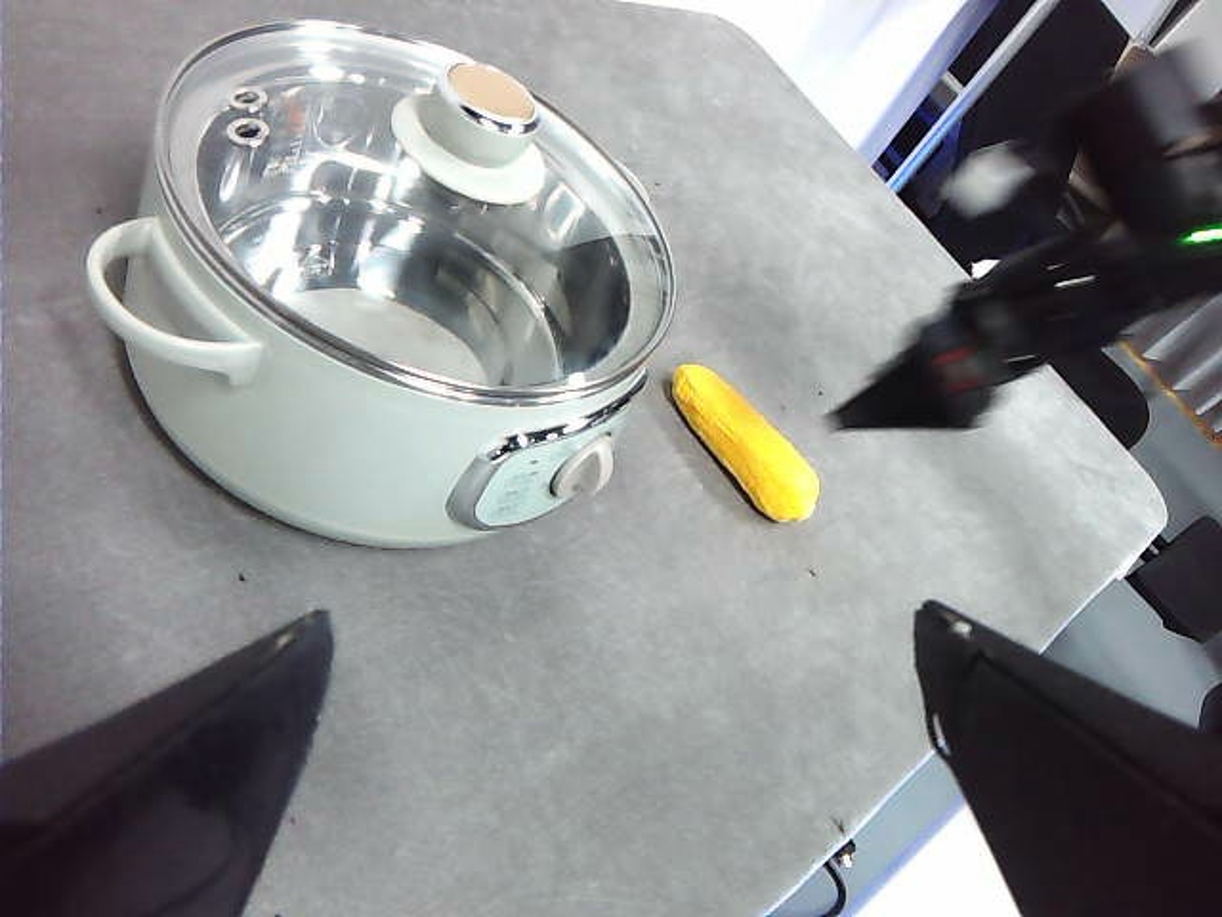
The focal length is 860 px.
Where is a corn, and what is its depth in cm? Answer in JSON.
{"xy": [745, 440], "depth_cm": 57.8}
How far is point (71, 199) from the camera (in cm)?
48.7
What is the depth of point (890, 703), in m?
0.540
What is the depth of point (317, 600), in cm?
41.3
